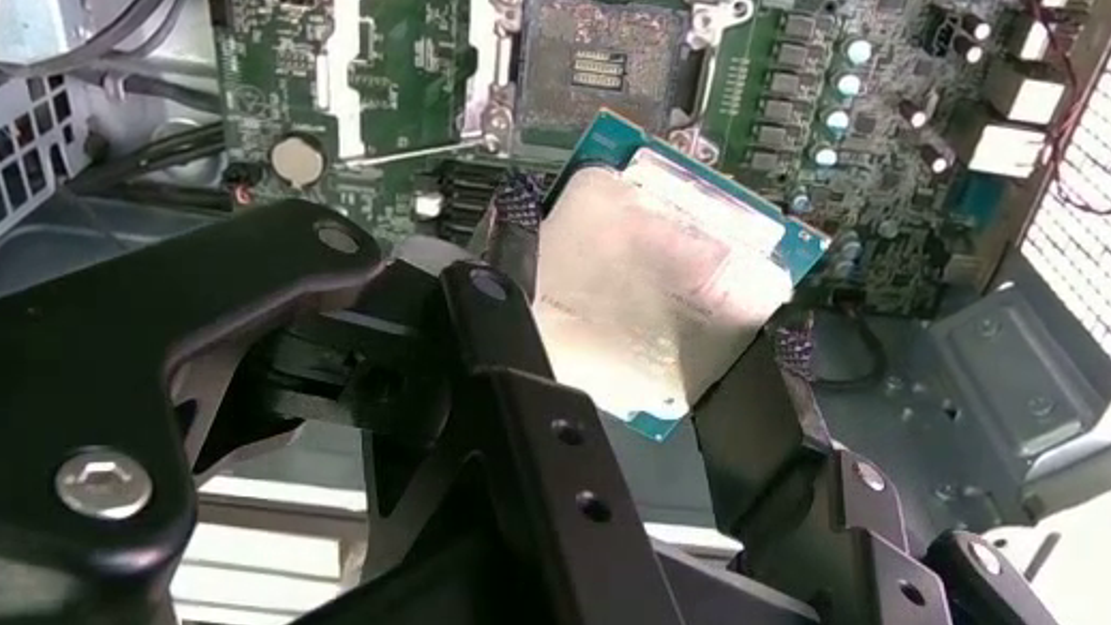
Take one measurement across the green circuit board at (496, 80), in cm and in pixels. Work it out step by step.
True span ≈ 28.3 cm
Endpoints: (223, 80), (979, 80)
Apparent span = 979 − 223 = 756 px
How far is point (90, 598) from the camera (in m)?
0.061
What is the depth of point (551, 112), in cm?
32.3
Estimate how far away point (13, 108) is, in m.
0.301
